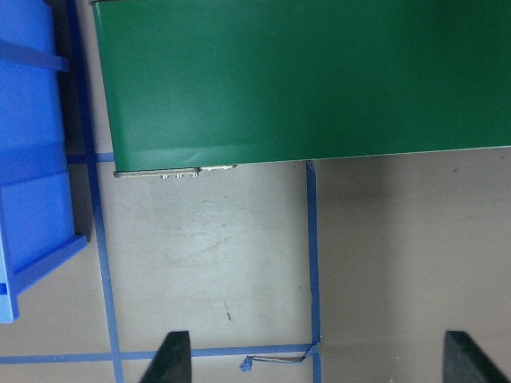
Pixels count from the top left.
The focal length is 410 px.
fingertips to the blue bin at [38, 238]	0.341 m.
